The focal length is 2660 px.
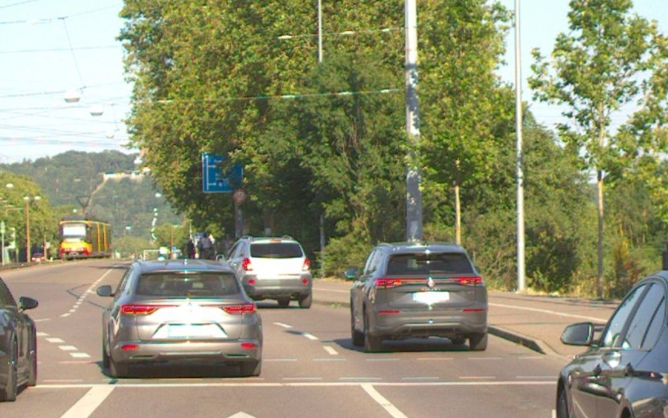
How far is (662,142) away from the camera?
62.8 metres

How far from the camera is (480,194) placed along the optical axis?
74.9 m

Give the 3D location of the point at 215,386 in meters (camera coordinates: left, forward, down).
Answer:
(1.36, 30.49, 2.02)

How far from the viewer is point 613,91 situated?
6131 cm

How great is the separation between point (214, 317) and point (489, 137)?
42.9m

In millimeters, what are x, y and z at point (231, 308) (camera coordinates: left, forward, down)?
(1202, 31117, 1161)

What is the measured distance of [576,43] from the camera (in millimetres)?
62869

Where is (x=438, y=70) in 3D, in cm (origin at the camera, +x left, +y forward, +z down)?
(-309, 7870, -406)

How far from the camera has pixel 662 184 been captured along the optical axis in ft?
204

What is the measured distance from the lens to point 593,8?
6305 centimetres

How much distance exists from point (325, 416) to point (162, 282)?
6456 millimetres

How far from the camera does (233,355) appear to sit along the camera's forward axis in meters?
31.0

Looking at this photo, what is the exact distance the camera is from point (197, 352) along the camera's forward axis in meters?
31.0

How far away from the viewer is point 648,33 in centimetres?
6224
